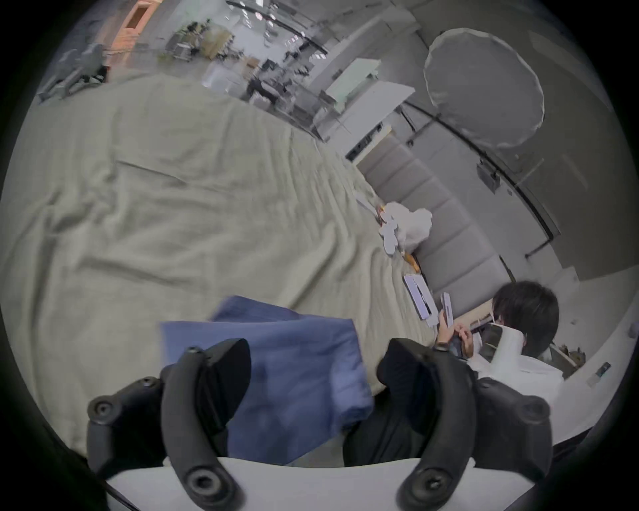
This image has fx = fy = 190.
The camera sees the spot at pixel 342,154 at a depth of 2.69 m.
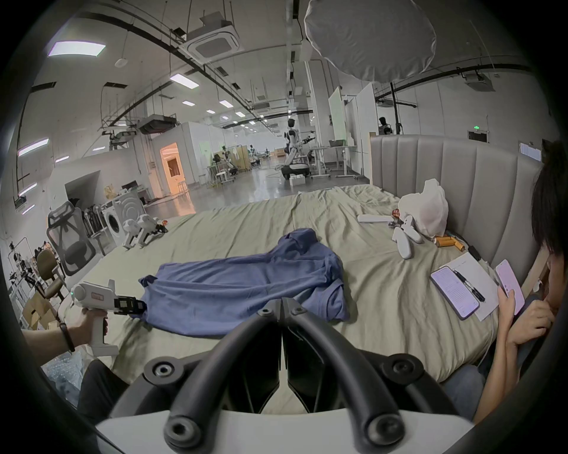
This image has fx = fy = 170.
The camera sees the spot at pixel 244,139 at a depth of 6.61 m.
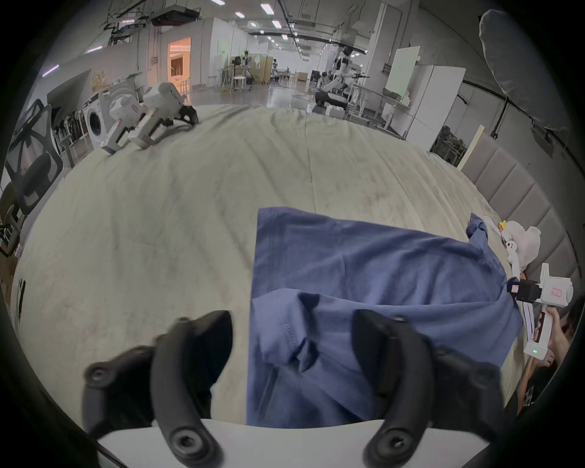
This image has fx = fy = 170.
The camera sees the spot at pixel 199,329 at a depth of 0.07 m.
